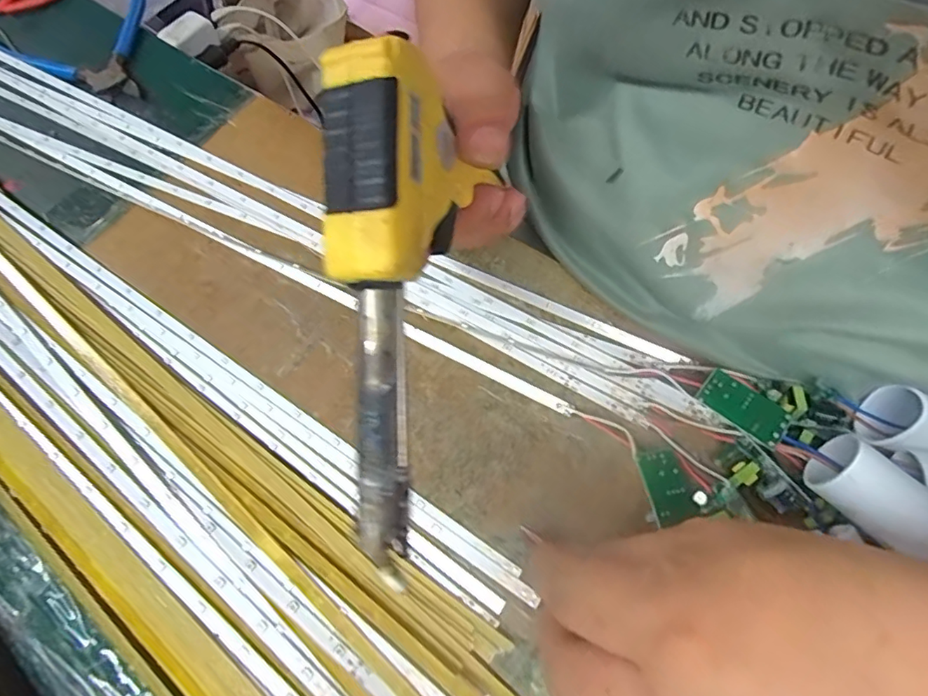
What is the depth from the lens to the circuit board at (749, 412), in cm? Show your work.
Edge pixels: (704, 381), (785, 433)
Actual size parallel to the image plane: about 4.3 cm
Apparent size = sqrt((785 - 704)^2 + (433 - 381)^2) = 96 px
Focal length: about 540 px
Depth = focal length * actual size / apparent size = 540 * 4.3 / 96 = 24.2 cm
